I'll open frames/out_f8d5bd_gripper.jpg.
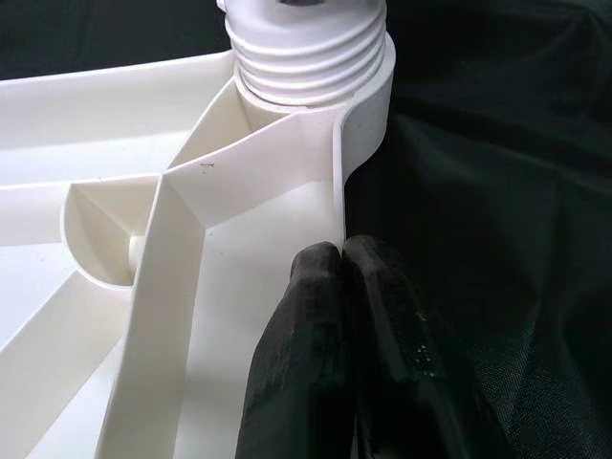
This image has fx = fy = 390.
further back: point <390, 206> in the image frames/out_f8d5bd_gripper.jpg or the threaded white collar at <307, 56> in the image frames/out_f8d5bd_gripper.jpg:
point <390, 206> in the image frames/out_f8d5bd_gripper.jpg
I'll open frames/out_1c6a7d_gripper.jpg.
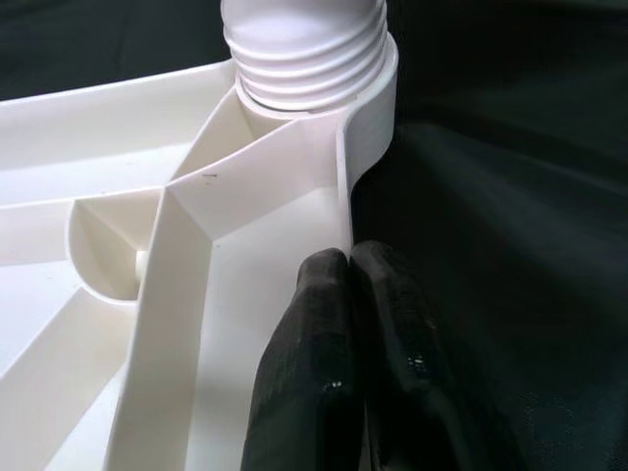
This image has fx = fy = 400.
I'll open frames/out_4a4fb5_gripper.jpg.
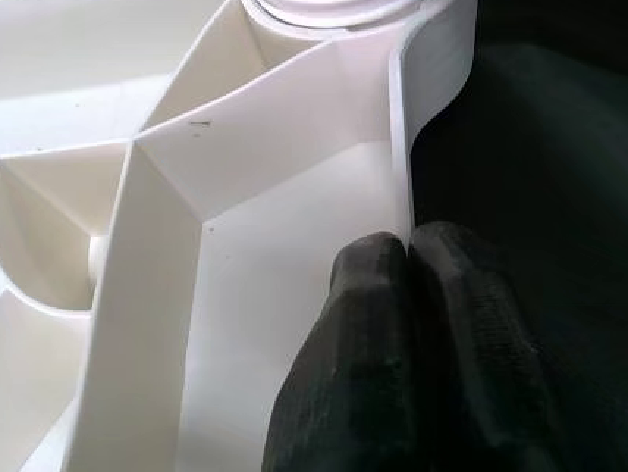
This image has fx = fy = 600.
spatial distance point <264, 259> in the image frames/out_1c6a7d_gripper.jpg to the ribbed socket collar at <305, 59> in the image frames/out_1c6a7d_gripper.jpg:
7 cm
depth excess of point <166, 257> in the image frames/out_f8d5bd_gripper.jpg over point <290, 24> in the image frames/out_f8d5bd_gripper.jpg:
2 cm
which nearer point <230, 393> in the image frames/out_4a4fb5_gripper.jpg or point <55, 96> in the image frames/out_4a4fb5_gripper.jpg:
point <230, 393> in the image frames/out_4a4fb5_gripper.jpg
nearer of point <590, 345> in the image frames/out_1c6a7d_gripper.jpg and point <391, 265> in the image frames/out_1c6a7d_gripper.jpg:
point <391, 265> in the image frames/out_1c6a7d_gripper.jpg
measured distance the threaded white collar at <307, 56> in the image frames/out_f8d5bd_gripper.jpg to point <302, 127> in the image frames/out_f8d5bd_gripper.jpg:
3 cm
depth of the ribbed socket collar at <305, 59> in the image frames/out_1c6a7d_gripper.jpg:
13 cm
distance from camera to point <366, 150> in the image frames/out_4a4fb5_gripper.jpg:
16 cm
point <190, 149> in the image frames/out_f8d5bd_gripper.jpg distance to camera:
16 cm
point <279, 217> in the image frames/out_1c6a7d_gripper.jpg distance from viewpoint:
16 cm
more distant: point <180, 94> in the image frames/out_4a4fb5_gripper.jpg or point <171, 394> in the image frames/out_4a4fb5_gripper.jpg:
point <180, 94> in the image frames/out_4a4fb5_gripper.jpg
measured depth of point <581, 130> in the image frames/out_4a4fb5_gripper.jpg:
14 cm
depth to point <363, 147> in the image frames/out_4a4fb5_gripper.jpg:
16 cm
